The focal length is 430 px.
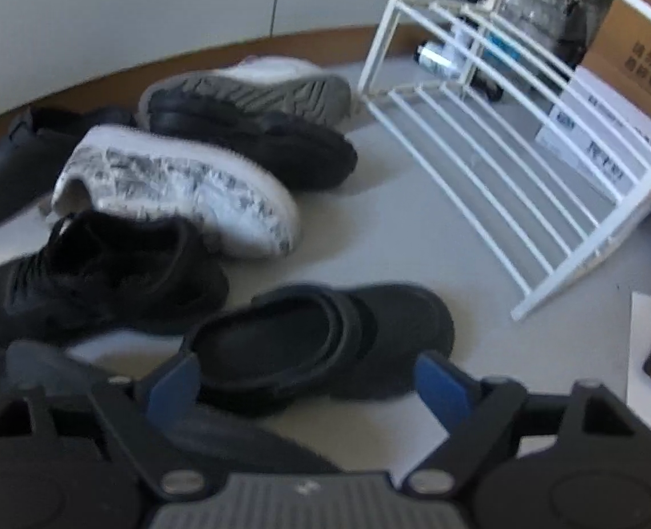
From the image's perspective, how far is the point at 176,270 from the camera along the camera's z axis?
0.35m

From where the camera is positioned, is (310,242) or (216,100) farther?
(310,242)

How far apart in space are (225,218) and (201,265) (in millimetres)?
66

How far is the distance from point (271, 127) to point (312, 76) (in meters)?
0.16

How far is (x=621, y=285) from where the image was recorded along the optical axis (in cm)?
61.1

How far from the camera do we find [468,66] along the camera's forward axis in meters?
0.80

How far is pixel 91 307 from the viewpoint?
341 mm

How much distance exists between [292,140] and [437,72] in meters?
0.53

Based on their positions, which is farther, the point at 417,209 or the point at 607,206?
the point at 607,206

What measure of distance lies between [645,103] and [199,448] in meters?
1.02

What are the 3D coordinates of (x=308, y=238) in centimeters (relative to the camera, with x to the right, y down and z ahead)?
(-2.1, -3.2, 52.7)

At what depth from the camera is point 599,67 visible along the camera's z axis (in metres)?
0.73

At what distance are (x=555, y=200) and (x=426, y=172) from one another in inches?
10.07

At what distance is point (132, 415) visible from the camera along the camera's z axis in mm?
79

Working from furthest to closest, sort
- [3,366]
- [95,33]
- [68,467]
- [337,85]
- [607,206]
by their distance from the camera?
[607,206] > [337,85] > [95,33] > [3,366] > [68,467]

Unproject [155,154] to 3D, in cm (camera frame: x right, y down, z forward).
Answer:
(-18.4, -11.9, 42.7)

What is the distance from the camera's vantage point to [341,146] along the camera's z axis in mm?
503

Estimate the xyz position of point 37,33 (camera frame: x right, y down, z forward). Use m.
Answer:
(-0.363, -0.295, 0.394)

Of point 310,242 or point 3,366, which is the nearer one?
point 3,366

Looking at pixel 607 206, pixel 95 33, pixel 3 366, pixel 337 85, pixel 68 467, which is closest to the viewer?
pixel 68 467

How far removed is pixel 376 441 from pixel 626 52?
0.91 meters

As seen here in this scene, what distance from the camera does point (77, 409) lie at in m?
0.08

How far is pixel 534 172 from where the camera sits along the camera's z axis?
71.9 centimetres
